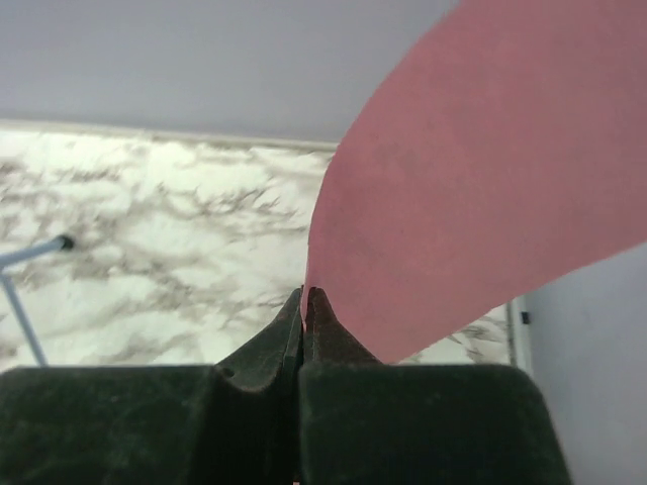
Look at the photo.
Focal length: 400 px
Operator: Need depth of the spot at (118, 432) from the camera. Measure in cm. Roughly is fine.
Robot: 3 centimeters
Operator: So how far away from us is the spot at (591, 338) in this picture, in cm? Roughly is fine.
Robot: 35 centimeters
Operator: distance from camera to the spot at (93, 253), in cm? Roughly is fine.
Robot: 51 centimeters
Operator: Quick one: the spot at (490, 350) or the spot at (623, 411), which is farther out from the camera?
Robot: the spot at (490, 350)
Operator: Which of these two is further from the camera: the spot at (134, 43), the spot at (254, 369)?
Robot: the spot at (134, 43)
